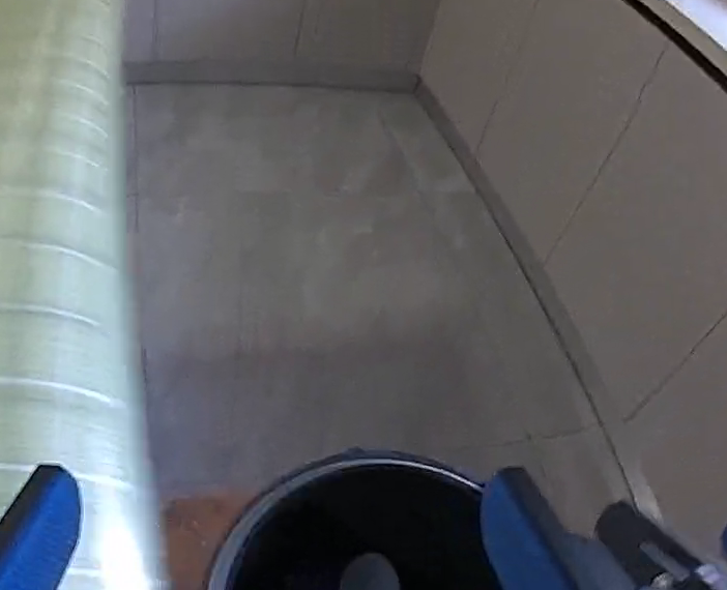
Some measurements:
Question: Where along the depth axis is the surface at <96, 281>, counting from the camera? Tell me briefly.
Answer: Around 0.23 m.

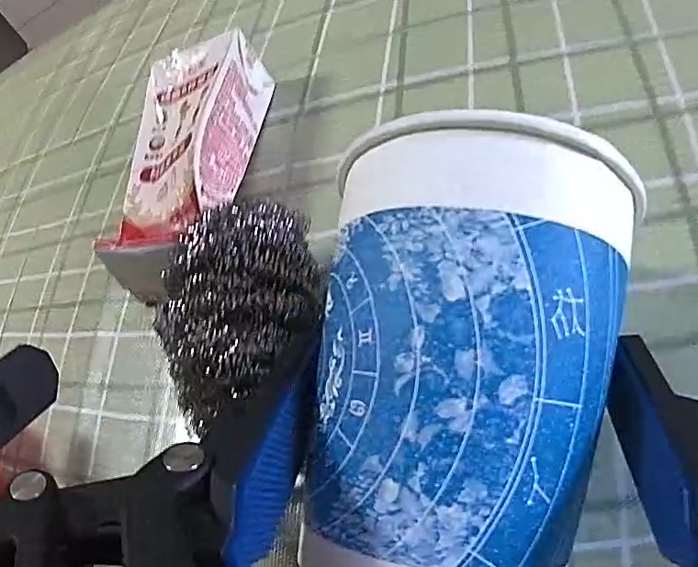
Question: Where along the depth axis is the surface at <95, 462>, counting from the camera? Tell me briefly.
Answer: Around 0.19 m.

